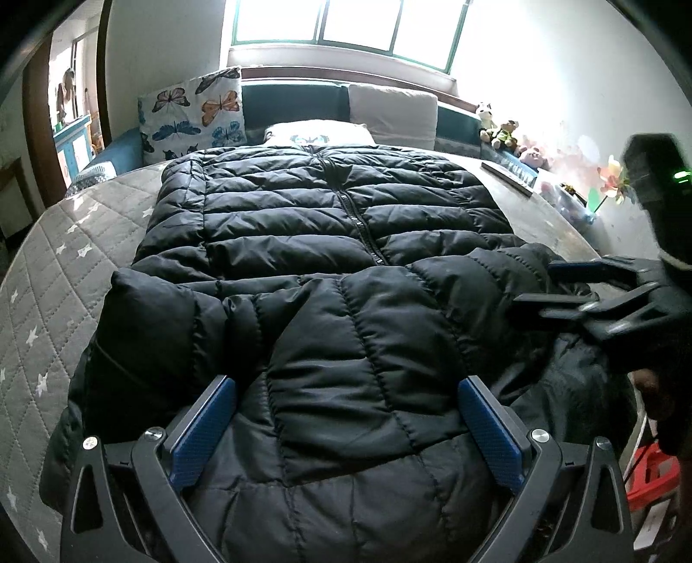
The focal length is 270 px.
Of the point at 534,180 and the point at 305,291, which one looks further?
the point at 534,180

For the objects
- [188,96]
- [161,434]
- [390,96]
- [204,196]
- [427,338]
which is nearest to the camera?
[161,434]

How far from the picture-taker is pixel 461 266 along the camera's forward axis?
16.3cm

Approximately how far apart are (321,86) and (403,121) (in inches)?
23.50

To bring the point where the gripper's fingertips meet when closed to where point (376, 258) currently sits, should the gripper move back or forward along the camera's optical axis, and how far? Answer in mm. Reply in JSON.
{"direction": "forward", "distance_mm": 94}

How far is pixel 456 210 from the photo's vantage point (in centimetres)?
29.3

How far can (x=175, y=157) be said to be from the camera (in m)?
1.165

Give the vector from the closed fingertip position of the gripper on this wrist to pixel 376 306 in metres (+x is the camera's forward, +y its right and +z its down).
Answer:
(0.013, 0.017, -0.031)

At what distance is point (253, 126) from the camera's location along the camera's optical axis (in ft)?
4.398

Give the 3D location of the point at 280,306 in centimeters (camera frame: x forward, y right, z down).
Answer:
(14.1, -3.6, 0.4)

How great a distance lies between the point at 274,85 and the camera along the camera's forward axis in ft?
3.990

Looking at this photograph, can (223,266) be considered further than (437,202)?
No

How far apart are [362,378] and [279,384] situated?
0.039 m

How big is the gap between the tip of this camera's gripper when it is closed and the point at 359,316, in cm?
2.8

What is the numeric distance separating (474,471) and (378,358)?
2.84 inches

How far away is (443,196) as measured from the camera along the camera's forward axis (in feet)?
1.037

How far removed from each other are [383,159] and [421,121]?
1617 mm

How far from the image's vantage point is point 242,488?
0.266 feet

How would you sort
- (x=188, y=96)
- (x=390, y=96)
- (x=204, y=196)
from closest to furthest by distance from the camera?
1. (x=204, y=196)
2. (x=188, y=96)
3. (x=390, y=96)

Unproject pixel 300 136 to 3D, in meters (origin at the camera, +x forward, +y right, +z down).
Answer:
(1.182, -0.239, -0.844)

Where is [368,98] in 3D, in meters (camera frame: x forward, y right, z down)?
(1.371, 0.142, -1.317)

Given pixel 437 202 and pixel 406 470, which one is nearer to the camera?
pixel 406 470

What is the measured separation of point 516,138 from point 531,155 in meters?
0.302

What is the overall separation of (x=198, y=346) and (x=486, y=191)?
411 millimetres

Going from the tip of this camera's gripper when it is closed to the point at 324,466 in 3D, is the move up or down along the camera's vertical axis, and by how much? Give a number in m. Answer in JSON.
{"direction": "down", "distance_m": 0.035}

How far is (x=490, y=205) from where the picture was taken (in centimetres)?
32.8

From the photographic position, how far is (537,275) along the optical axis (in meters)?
0.168
